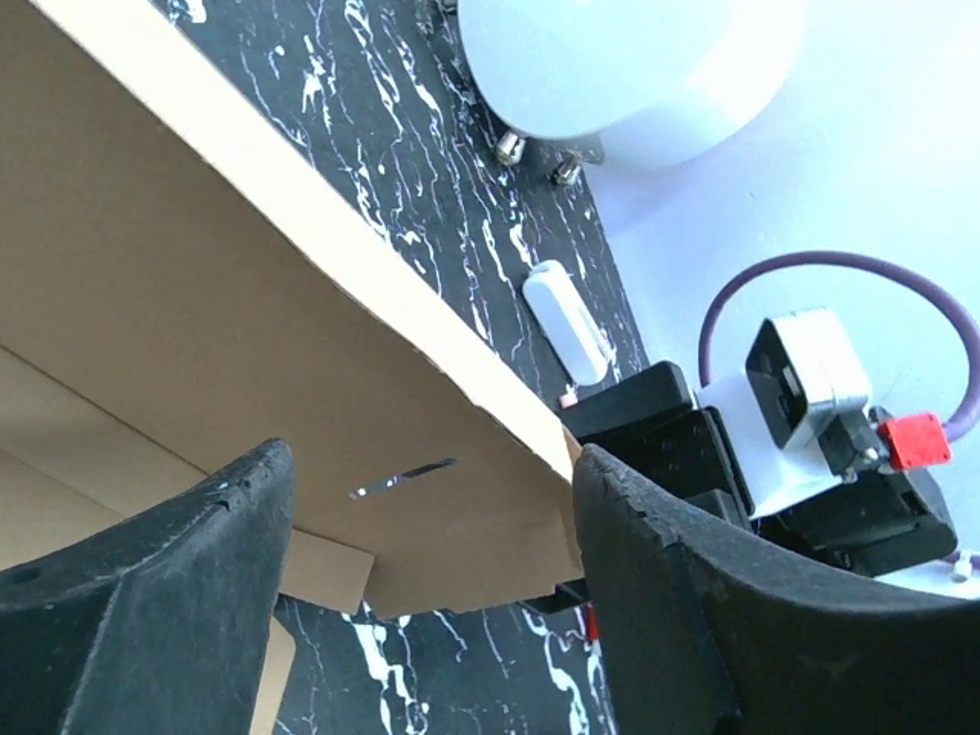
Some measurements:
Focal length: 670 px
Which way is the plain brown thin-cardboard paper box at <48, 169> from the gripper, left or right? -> left
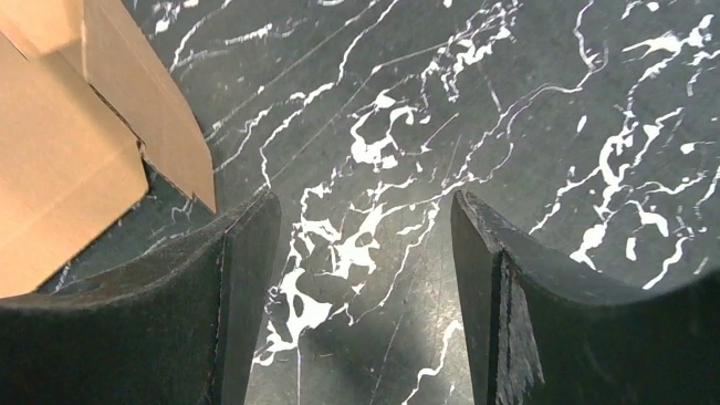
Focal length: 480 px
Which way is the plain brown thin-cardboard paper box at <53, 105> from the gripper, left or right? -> left
